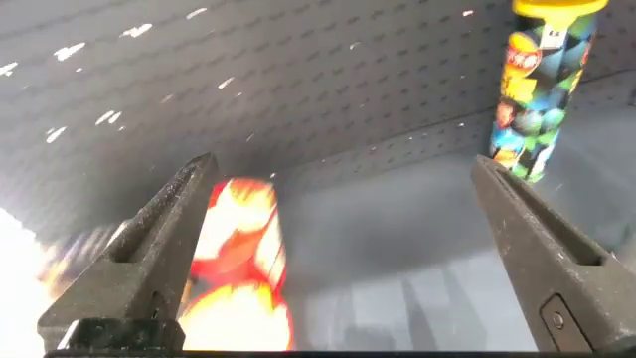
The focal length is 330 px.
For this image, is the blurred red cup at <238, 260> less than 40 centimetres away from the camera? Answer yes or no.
Yes.
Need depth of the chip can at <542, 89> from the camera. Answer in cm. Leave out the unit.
33.2
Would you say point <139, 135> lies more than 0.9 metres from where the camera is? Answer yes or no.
No.
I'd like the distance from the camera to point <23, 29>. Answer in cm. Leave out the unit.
29.9
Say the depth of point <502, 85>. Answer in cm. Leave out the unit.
37.3
